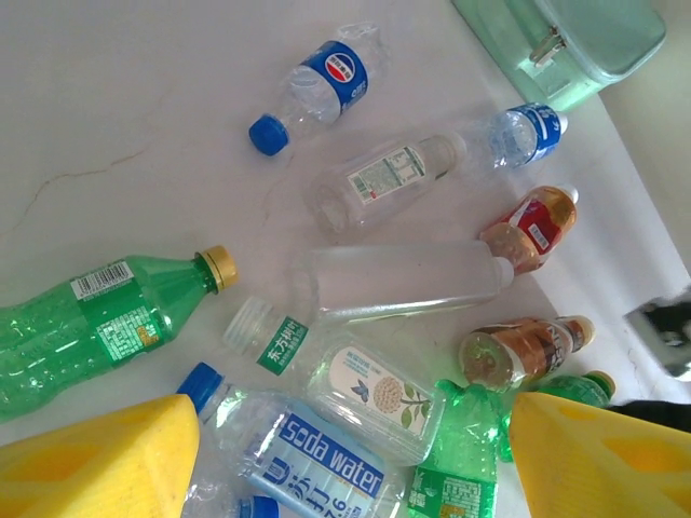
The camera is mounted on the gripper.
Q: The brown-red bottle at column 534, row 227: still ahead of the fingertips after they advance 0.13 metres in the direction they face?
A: yes
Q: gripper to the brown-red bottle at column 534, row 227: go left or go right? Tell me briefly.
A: Looks like right.
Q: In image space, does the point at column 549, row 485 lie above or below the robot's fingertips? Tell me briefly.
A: The point at column 549, row 485 appears below the robot's fingertips in the photo.
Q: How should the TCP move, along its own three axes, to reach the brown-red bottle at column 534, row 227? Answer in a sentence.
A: It's 0.174 metres right, 0.074 metres down and 0.304 metres forward in the gripper's frame.
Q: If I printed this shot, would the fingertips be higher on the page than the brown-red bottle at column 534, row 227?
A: No.
